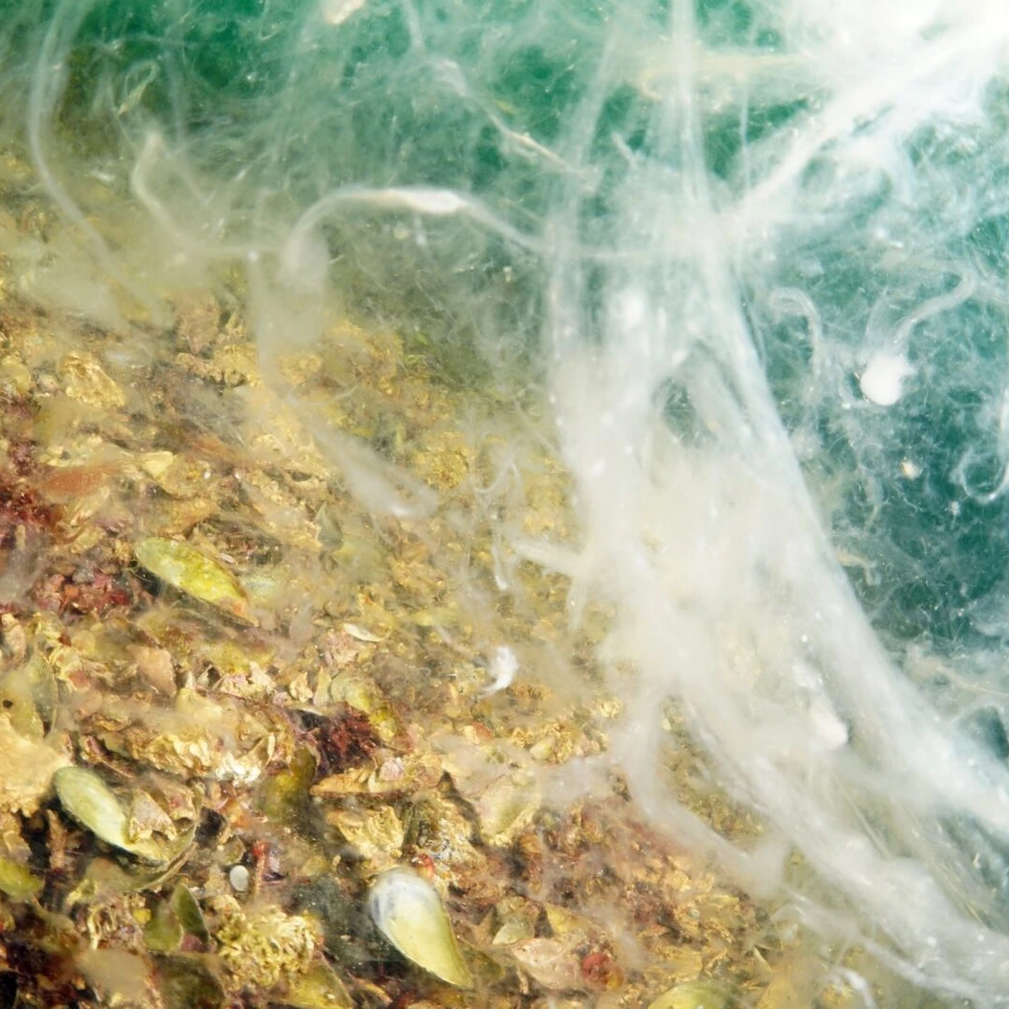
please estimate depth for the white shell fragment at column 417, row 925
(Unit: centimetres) 48.7
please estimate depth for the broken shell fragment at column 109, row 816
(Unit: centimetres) 47.5
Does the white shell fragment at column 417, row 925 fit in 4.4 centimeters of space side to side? Yes.
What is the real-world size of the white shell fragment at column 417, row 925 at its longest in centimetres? 5.0
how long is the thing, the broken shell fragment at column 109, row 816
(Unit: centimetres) 5.0
